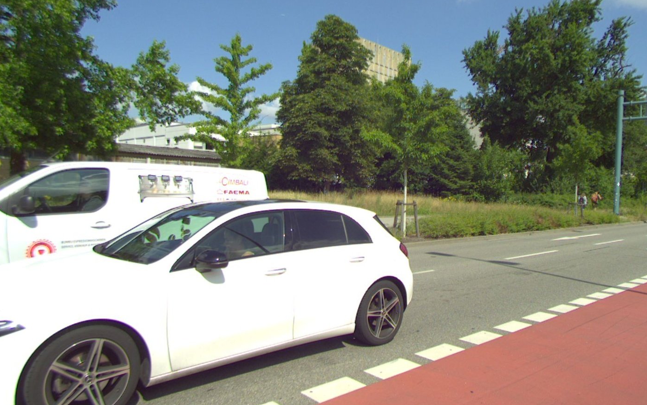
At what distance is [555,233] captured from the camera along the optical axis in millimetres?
18728

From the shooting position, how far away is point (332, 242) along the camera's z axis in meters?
4.38

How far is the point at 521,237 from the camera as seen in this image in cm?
1679

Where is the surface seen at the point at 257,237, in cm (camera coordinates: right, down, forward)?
(-60, 30, 421)

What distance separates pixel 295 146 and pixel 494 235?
13.3 metres

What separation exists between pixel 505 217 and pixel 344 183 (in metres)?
19.7

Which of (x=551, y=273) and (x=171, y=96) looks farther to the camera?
(x=171, y=96)

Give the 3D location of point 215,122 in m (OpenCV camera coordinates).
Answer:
(-5.15, -3.69, 22.13)

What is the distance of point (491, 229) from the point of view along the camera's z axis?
1705 centimetres

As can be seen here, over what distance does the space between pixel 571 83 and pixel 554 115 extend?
2762 mm

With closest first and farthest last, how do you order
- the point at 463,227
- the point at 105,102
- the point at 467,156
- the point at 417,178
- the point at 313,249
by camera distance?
the point at 313,249, the point at 463,227, the point at 105,102, the point at 467,156, the point at 417,178

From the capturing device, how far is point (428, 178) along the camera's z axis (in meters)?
39.4

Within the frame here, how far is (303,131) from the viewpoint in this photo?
29.5m

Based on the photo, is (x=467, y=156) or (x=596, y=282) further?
(x=467, y=156)

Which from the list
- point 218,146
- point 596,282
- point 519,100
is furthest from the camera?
point 519,100

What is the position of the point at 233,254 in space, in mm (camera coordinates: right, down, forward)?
(-799, 438, 4134)

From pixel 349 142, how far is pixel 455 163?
11892mm

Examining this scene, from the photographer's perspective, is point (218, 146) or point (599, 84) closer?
point (218, 146)

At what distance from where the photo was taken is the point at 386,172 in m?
36.8

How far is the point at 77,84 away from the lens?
53.8ft

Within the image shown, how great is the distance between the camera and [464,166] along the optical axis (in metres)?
34.7

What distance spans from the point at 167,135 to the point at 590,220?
49.2 metres

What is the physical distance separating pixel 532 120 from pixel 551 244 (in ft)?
87.9
